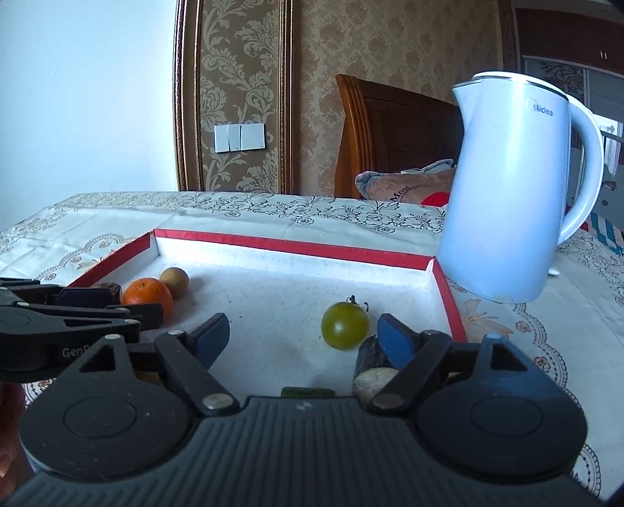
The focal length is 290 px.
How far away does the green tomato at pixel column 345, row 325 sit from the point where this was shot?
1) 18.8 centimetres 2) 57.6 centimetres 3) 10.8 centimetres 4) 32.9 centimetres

1)

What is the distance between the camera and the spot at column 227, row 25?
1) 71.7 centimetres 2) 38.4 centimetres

1)

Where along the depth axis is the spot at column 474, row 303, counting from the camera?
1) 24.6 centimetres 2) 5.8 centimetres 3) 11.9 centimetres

1)

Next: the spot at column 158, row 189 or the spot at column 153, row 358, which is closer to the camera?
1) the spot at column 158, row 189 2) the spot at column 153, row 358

2)

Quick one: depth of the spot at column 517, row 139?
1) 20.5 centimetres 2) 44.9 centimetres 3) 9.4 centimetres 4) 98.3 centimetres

1)

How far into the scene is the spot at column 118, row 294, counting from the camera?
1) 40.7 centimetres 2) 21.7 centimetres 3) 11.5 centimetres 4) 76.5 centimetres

2)

